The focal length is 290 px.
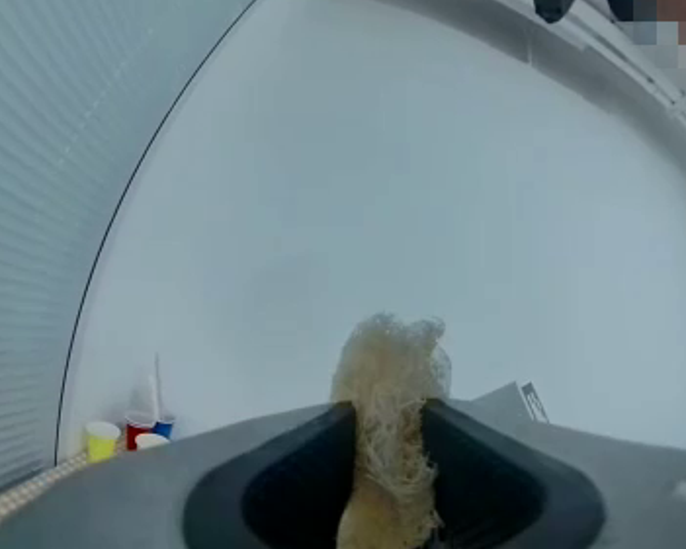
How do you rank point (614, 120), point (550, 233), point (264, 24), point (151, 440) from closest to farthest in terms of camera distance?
point (151, 440) < point (264, 24) < point (550, 233) < point (614, 120)

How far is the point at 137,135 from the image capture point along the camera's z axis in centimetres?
50.5

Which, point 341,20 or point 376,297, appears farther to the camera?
point 341,20

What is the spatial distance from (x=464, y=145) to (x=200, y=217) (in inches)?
35.26

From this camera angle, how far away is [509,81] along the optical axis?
1.03 meters

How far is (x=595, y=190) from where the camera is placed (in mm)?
982

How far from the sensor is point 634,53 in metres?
0.80

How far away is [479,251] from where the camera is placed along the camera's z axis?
0.88 meters

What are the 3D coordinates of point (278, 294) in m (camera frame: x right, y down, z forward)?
(-0.174, 0.053, 0.797)

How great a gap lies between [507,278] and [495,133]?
0.57 metres

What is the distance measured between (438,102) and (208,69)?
786 mm

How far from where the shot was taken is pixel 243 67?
0.76m

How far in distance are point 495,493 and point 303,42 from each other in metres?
1.30

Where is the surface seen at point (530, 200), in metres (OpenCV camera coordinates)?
(0.687, -0.275, 0.929)

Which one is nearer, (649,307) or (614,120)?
(649,307)

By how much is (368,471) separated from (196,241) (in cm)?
82.4

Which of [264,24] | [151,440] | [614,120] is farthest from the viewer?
[614,120]

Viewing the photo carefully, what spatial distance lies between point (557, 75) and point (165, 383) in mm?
2087

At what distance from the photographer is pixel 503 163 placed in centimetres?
94.4

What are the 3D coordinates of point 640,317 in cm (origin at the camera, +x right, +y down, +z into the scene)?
(129.2, 21.0, 90.6)

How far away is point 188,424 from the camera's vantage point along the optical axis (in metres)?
0.72

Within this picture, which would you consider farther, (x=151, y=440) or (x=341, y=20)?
(x=341, y=20)

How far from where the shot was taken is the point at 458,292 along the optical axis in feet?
2.77
